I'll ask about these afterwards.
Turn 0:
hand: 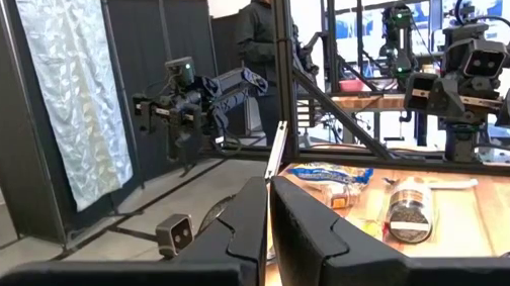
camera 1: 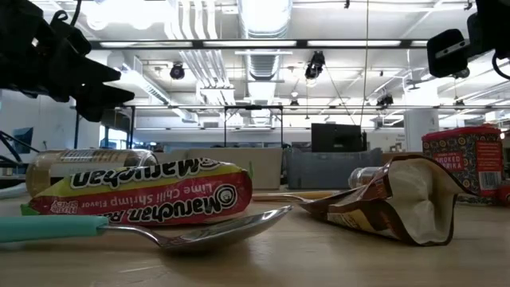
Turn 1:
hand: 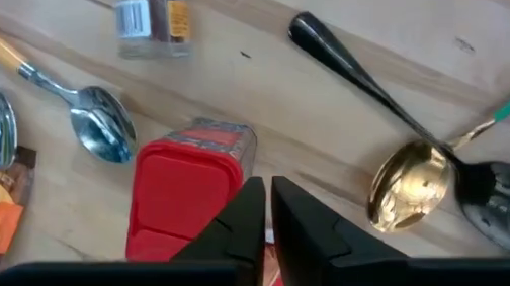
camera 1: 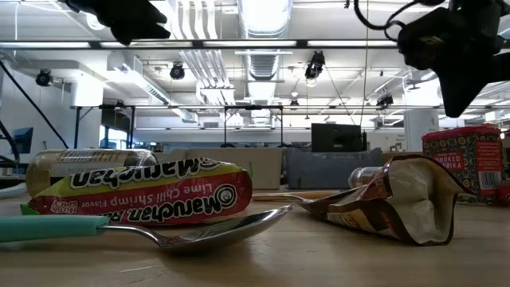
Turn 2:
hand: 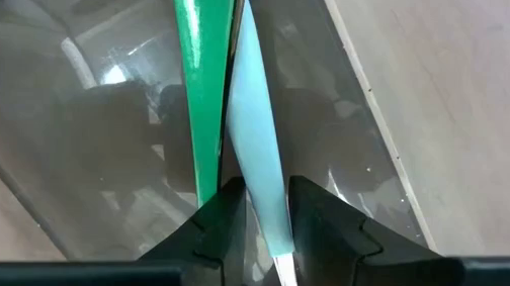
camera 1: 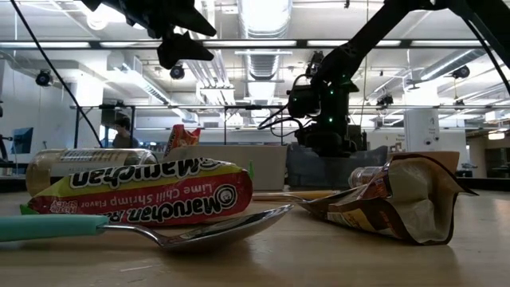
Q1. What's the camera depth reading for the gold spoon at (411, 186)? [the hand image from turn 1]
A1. The camera is 0.19 metres from the gold spoon at (411, 186).

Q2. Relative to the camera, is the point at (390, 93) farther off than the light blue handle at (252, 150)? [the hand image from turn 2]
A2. Yes

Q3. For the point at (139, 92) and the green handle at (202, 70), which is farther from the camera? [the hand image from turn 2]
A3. The point at (139, 92) is further away.

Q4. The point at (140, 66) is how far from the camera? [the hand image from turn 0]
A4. Estimated at 3.09 metres.

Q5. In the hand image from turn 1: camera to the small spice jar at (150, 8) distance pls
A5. It's about 0.17 metres away.

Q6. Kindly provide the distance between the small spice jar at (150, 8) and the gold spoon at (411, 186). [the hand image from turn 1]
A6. Looks like 0.17 metres.

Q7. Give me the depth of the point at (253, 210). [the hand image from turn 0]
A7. Approximately 0.08 metres.

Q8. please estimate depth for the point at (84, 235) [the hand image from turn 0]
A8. Looks like 2.53 metres.

